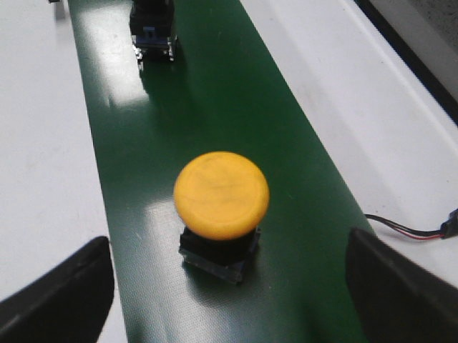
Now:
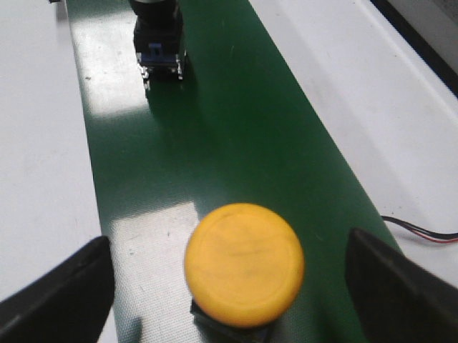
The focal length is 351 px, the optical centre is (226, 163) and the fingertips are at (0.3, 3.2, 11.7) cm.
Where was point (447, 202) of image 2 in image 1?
[427, 202]
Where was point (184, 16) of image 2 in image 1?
[175, 3]
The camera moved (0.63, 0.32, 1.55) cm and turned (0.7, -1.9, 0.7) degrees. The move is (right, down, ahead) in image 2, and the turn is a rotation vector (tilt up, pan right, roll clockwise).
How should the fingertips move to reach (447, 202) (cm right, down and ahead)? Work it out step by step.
Same point in image 1: (427, 202)
Lens distortion: small
With the camera's turn undone = (427, 202) rotated by (-0.7, 1.9, -0.7) degrees = (444, 205)
Parallax in x = 444 - 447 = -3 px, too small to triangulate
Depth by eye ≈ 27.9 cm
Right of the camera ≈ 17.3 cm
Down from the camera ≈ 3.1 cm
From the fingertips = (right, down, depth) - fingertips = (17.3, 3.1, 27.9) - (0.3, 3.2, 11.7) = (17.0, -0.1, 16.2) cm
Between the fingers? no
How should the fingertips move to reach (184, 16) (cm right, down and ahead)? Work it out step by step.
Same point in image 1: (175, 3)
Lens distortion: small
With the camera's turn undone = (175, 3) rotated by (-0.7, 1.9, -0.7) degrees = (185, 9)
Parallax in y = 9 - 16 = -7 px, too small to triangulate
Depth by eye ≈ 28.5 cm
Right of the camera = (x - centre x) × depth / focal length = (184 - 226) × 28.5 / 351 = -3.4 cm
Down from the camera = (y - centre y) × depth / focal length = (16 - 163) × 28.5 / 351 = -11.9 cm
From the fingertips = (right, down, depth) - fingertips = (-3.4, -11.9, 28.5) - (0.3, 3.2, 11.7) = (-3.7, -15.1, 16.8) cm
Between the fingers? no
